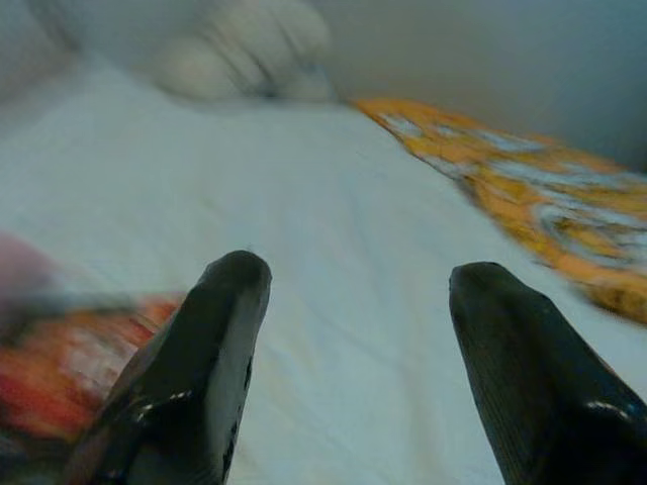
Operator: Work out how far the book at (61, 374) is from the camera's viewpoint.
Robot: 24.3 centimeters
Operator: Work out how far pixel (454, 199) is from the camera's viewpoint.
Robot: 67.1 centimeters
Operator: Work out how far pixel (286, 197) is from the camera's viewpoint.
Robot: 55.5 centimeters
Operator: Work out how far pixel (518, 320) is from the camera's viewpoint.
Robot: 7.4 centimeters
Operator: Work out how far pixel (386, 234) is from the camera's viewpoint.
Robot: 52.2 centimeters
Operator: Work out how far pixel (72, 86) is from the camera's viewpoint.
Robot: 80.2 centimeters
